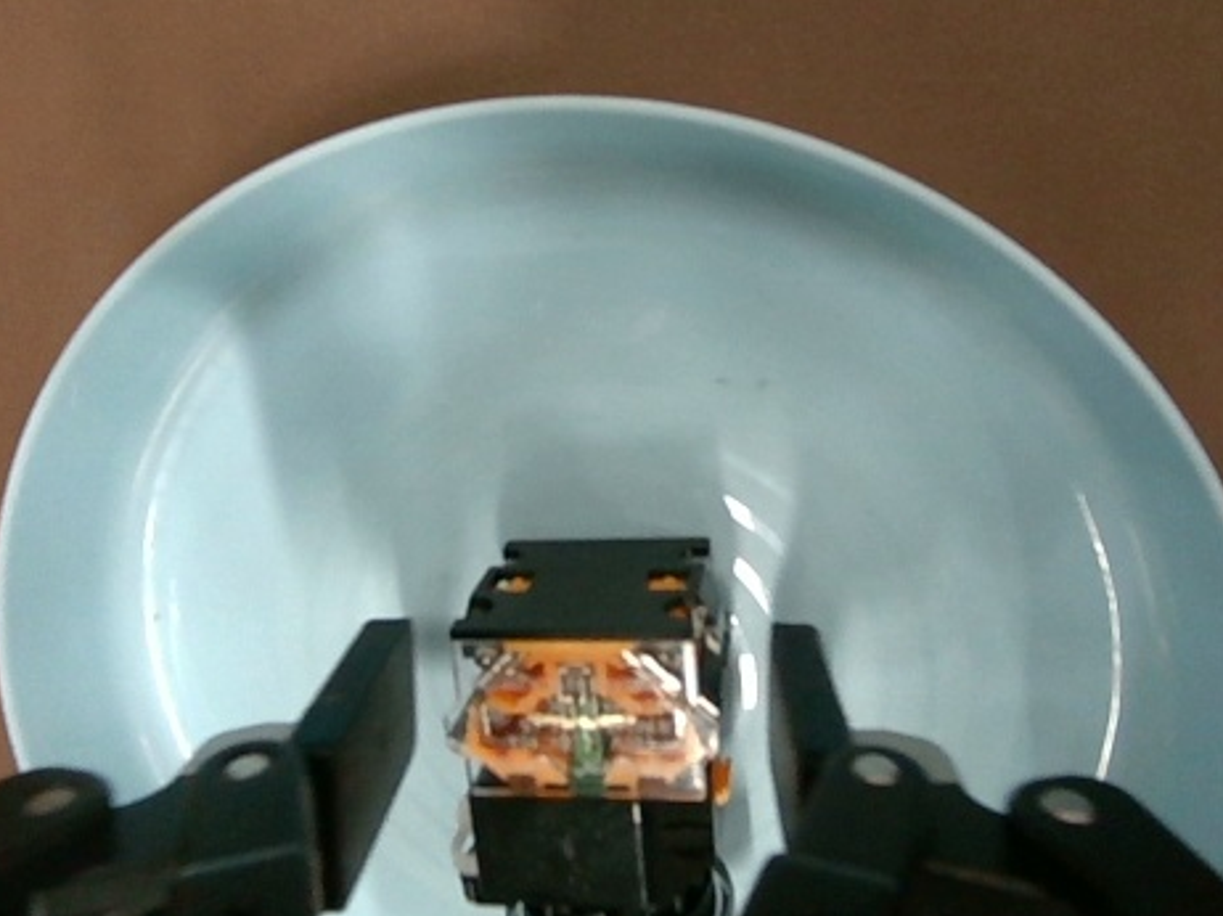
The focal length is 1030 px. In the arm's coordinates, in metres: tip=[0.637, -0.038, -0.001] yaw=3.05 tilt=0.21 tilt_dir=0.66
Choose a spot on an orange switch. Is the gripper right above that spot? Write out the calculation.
Orange switch: at (586, 708)
Going straight down, the gripper lands at: (587, 709)
Error right in the image ~ 0.006 m
Error up in the image ~ 0.019 m
Image right, in the arm's axes = (cos(yaw), sin(yaw)) = (cos(3.05), sin(3.05)) = (-0.996, 0.091)
Image up, in the arm's axes = (-sin(yaw), cos(yaw)) = (-0.091, -0.996)
Move = error right * image right + error up * image up = 0.006 * (-0.996, 0.091) + 0.019 * (-0.091, -0.996) = (-0.008, -0.018) m
Target = tip + move = (0.637, -0.038) + (-0.008, -0.018) = (0.629, -0.056) m
Length of the move = sqrt((-0.008)**2 + (-0.018)**2) = 0.01970 m
Lined up (within 0.02 m)? 0.01970 < 0.02, so yes
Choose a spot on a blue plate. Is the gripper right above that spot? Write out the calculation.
Blue plate: at (194, 443)
Going straight down, the gripper lands at: (587, 709)
Error right in the image ~ -0.059 m
Error up in the image ~ 0.045 m
Image right, in the arm's axes = (cos(yaw), sin(yaw)) = (cos(3.05), sin(3.05)) = (-0.996, 0.091)
Image up, in the arm's axes = (-sin(yaw), cos(yaw)) = (-0.091, -0.996)
Move = error right * image right + error up * image up = -0.059 * (-0.996, 0.091) + 0.045 * (-0.091, -0.996) = (0.055, -0.050) m
Target = tip + move = (0.637, -0.038) + (0.055, -0.050) = (0.692, -0.088) m
Length of the move = sqrt(0.055**2 + (-0.050)**2) = 0.074 m
Lined up (within 0.02 m)? 0.074 >= 0.02, so no
